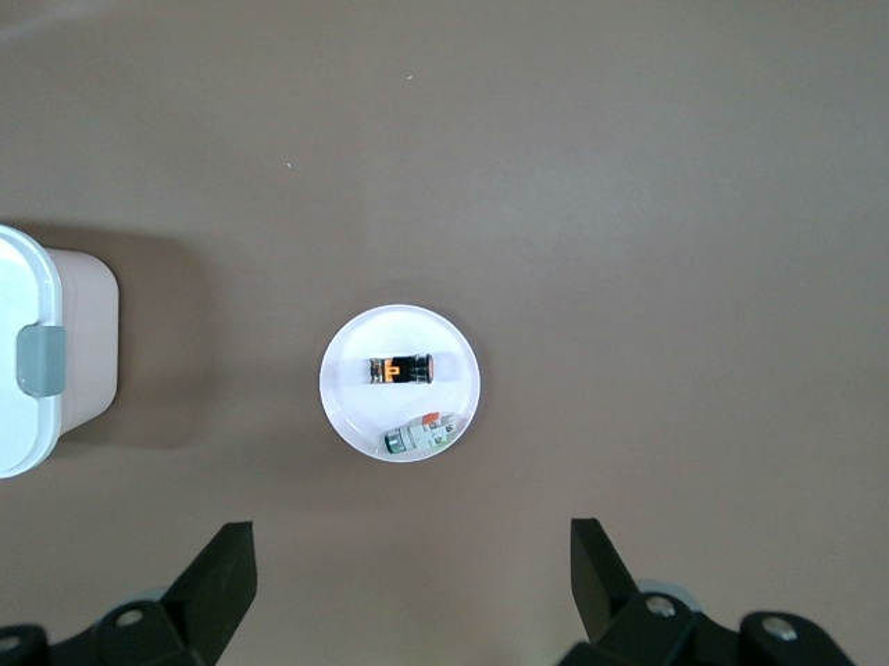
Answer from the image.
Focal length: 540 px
If you rescaled a life-size picture of the plate located at (363, 410) to the real size of the grey latch, would it get smaller?
Answer: yes
Would recording the width of the grey latch in place of the width of the plate located at (363, 410) overestimate or underestimate the true width of the plate located at (363, 410)?
Answer: underestimate
